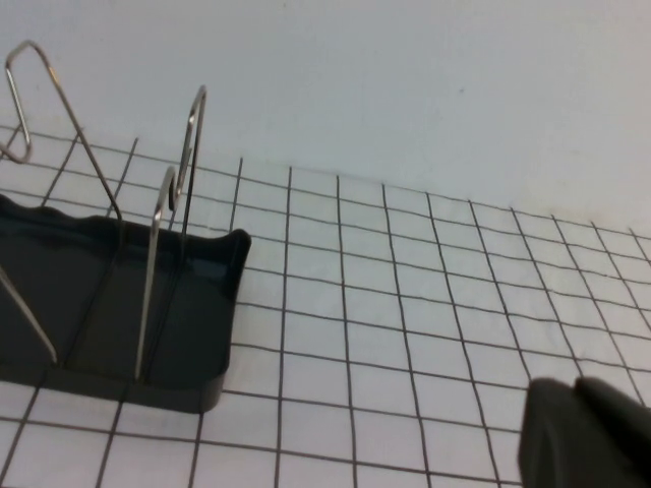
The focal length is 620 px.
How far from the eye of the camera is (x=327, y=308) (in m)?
0.477

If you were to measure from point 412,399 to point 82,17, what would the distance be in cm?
39.9

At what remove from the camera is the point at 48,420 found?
13.96 inches

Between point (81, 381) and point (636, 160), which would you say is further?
point (636, 160)

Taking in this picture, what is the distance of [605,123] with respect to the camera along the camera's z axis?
60.0 centimetres

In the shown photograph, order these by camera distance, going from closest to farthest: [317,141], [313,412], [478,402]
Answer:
[313,412] < [478,402] < [317,141]

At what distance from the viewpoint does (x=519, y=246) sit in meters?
0.607

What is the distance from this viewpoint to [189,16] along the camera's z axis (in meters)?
0.508

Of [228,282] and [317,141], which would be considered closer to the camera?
[228,282]

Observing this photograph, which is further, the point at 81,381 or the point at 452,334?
the point at 452,334

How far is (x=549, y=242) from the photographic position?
0.625 metres

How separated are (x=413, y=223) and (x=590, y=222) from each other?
0.221 m

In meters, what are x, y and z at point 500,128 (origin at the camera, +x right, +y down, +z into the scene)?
(0.170, -0.124, 0.595)

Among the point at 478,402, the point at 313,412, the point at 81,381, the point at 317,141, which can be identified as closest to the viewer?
the point at 81,381

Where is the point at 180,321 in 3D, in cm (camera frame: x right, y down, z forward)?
(-10.1, 4.5, 43.6)

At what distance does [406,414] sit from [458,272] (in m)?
0.172

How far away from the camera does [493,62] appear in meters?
0.551

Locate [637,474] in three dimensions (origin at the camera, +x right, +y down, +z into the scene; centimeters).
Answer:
(4.1, 2.8, 8.0)

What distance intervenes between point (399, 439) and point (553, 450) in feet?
1.059

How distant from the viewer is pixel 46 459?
0.339 m

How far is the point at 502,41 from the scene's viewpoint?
21.23 inches

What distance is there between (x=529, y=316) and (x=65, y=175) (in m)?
0.409

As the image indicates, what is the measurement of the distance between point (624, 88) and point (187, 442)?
1.623 feet
